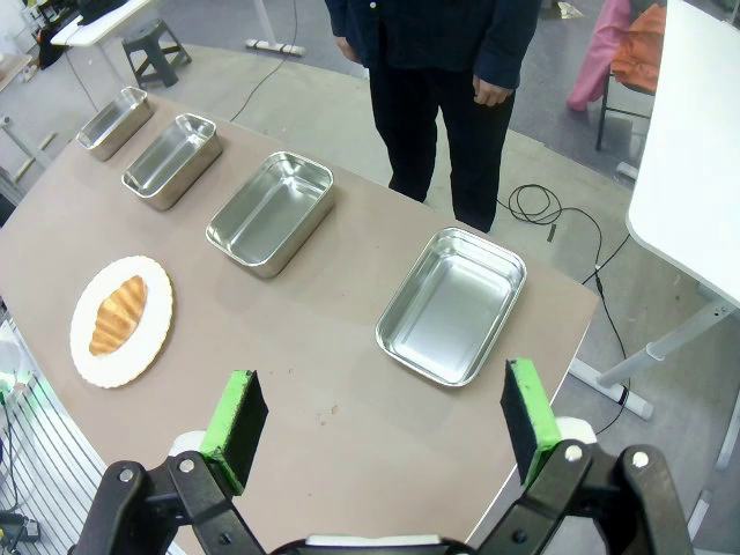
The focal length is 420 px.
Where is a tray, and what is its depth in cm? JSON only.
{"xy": [441, 326], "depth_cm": 52.2}
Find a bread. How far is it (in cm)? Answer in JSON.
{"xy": [119, 312], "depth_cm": 55.4}
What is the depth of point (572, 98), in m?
1.72
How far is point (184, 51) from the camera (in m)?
2.51
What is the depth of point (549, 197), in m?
1.61
